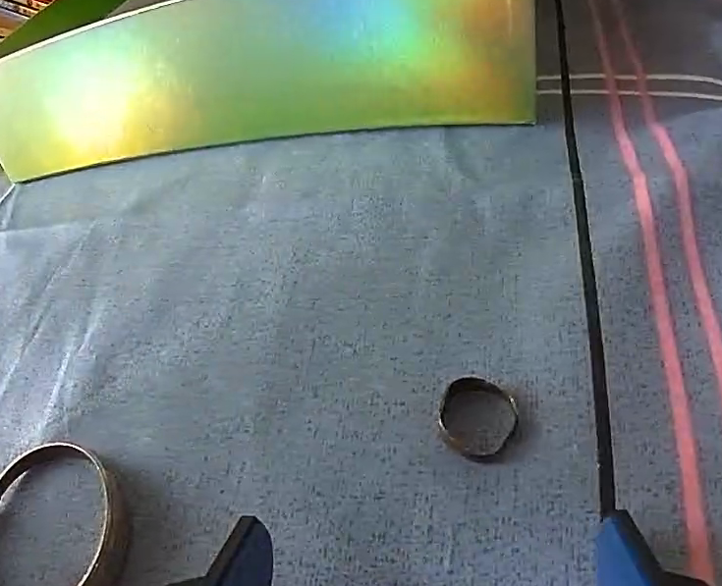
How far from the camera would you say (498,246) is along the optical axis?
0.183 m

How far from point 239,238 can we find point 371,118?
0.244ft

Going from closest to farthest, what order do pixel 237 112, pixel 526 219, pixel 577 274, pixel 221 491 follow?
pixel 221 491 → pixel 577 274 → pixel 526 219 → pixel 237 112

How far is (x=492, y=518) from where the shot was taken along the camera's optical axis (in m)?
0.124

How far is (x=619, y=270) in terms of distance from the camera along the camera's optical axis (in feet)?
0.540

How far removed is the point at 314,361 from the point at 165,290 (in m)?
0.068

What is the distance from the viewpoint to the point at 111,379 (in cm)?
17.8

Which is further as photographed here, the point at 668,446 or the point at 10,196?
the point at 10,196

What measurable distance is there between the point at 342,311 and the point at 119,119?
0.159 meters

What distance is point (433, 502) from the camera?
13.0 cm

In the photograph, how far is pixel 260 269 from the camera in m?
0.198

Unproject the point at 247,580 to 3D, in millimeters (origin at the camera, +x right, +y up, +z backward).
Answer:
(-21, -49, -96)

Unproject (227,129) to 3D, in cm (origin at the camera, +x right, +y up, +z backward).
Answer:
(-5.9, 7.2, -25.5)

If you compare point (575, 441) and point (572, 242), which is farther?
point (572, 242)

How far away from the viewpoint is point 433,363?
0.515 ft

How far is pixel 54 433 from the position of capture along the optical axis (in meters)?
0.167

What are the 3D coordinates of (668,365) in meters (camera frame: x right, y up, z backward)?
(0.079, -0.017, -0.140)

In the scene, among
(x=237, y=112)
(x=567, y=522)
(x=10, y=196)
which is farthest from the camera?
(x=10, y=196)

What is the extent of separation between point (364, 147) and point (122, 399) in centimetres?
13.3

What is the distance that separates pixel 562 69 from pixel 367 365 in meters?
0.184

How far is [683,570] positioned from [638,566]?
0.107ft

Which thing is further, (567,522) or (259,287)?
(259,287)

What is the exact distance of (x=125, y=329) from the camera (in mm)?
192
